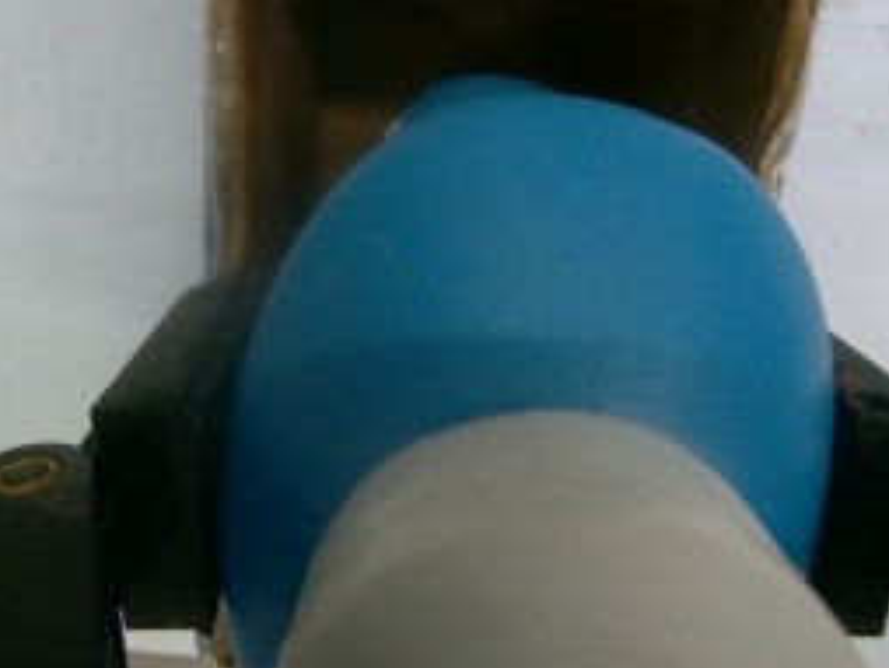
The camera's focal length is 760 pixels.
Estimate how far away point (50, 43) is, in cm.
29.2
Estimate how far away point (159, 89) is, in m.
0.29
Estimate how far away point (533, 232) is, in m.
0.07
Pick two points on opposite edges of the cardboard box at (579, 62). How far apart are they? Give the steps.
Actual span ≈ 10.2 cm
Edges: (215, 62), (803, 62)
Span in pixels = 803 - 215 = 588 px
